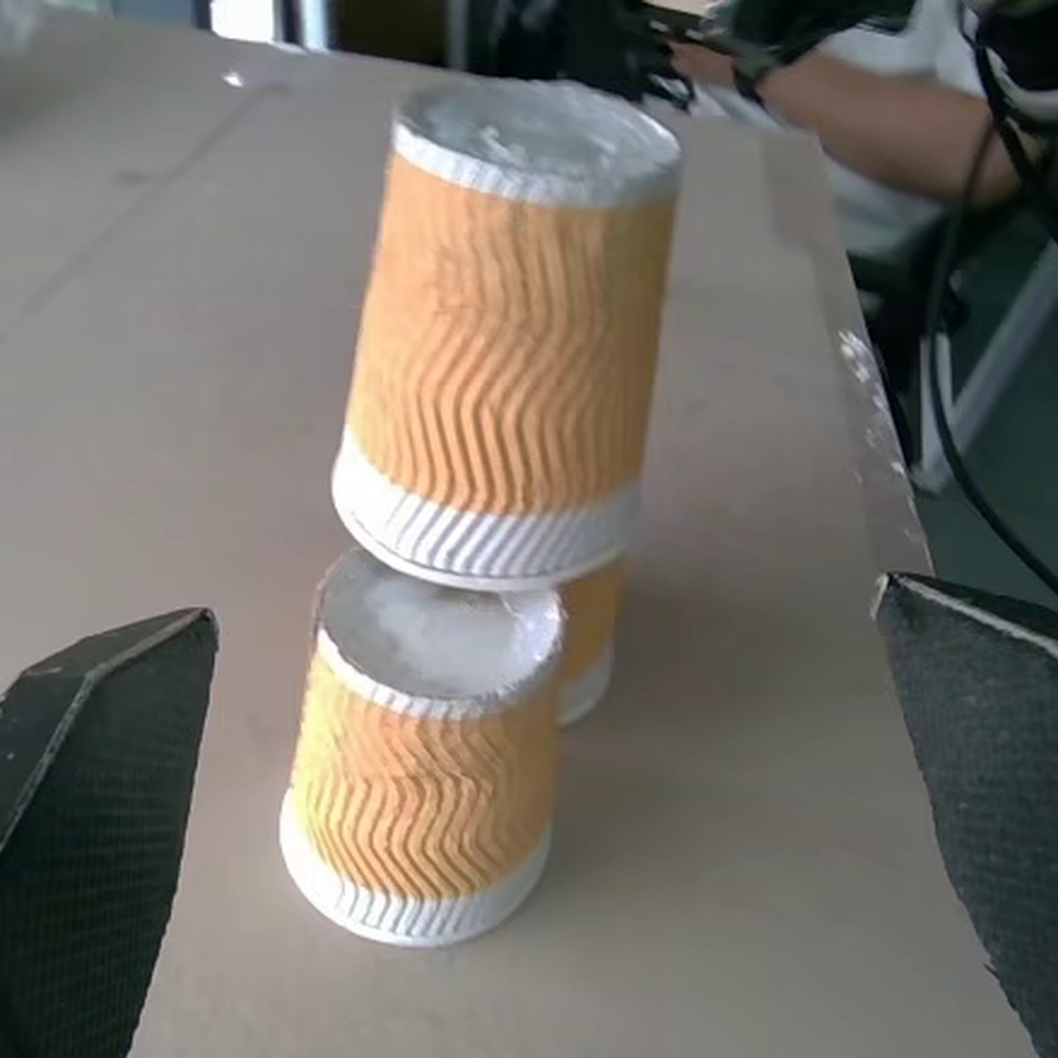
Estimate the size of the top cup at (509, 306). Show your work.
Physical size ≈ 9.9 cm
Edge pixels: (472, 586), (539, 84)
Apparent size = √((539 − 472)² + (586 − 84)²) = 506 px
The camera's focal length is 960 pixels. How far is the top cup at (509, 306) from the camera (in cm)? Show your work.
Distance = focal length × physical size ÷ apparent size = 960 × 9.9 ÷ 506 = 18.8 cm
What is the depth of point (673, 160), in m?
0.17
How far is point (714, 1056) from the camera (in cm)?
21.7
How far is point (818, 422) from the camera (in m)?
0.41
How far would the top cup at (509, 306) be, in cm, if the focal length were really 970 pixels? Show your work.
Distance = focal length × physical size ÷ apparent size = 970 × 9.9 ÷ 506 = 19.0 cm
